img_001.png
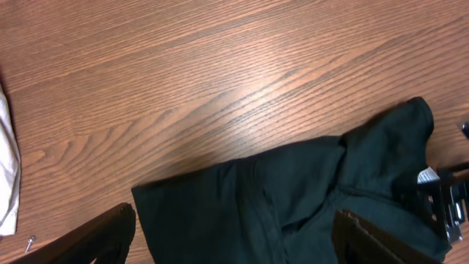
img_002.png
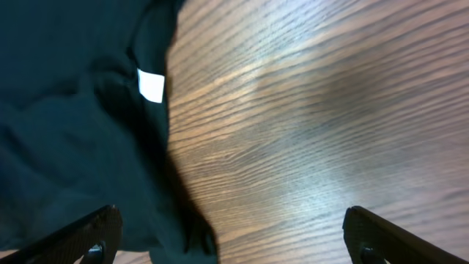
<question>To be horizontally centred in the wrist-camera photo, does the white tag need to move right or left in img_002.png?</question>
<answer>Right</answer>
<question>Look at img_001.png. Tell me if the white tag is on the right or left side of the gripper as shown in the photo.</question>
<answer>Right</answer>
